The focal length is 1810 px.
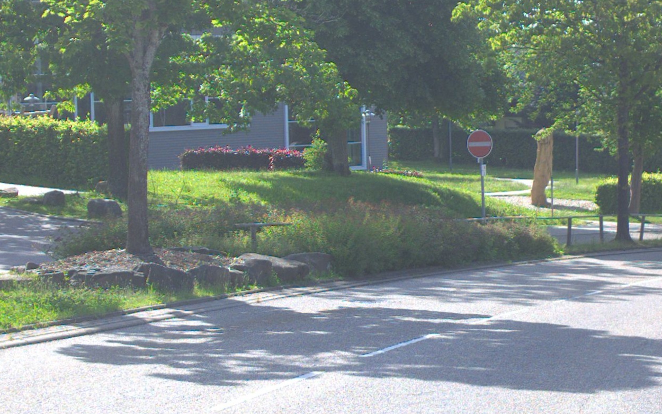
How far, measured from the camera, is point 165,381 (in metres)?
15.3

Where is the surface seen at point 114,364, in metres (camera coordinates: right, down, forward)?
(-2.00, 1.44, 16.75)

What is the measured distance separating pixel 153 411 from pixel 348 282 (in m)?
15.8

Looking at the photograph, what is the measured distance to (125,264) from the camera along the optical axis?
25.8 m

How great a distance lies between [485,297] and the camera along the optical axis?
2692 cm

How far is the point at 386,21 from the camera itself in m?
56.5

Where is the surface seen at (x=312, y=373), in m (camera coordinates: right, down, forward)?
(-0.17, 1.47, 16.10)

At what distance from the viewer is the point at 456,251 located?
3378cm

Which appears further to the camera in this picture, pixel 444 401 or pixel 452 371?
pixel 452 371

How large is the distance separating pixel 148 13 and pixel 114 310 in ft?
15.7

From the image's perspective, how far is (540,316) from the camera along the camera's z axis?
23.5 m

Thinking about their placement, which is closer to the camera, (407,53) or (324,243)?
(324,243)

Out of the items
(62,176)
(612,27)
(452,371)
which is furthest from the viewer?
(62,176)

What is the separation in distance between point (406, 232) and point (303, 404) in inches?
715

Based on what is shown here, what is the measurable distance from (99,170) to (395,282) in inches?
959

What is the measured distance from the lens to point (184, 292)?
81.2ft

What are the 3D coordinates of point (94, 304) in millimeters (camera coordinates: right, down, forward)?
(-2809, 1144, 21600)

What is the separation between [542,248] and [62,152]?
65.9ft

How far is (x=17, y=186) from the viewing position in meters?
46.9

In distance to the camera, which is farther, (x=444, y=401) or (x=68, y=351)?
(x=68, y=351)

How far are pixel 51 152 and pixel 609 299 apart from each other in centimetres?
3074

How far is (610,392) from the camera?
1491cm

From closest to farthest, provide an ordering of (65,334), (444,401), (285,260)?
(444,401)
(65,334)
(285,260)
